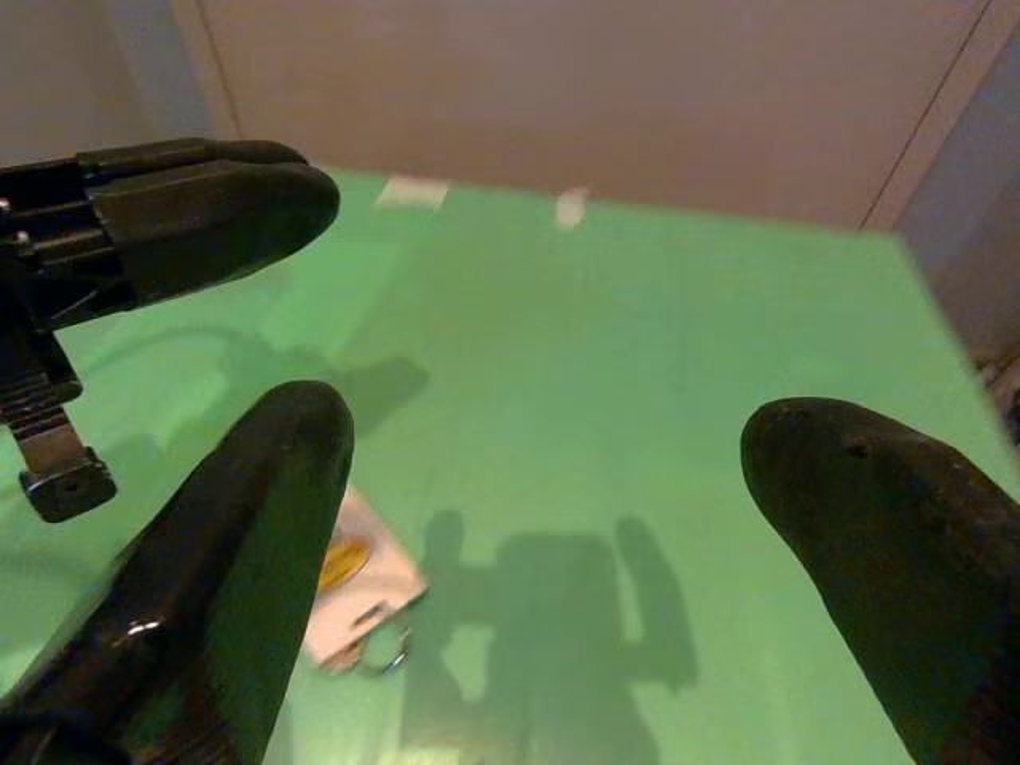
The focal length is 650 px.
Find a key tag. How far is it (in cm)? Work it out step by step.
Pixel: (370, 580)
Endpoints: (347, 670), (388, 529)
Apparent size = √((388 - 347)² + (670 - 529)²) = 147 px
True size ≈ 5.6 cm
Depth = focal length · true size / apparent size = 650 · 5.6 / 147 = 24.8 cm
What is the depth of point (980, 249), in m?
0.831
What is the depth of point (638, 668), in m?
0.235
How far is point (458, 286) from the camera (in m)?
0.385
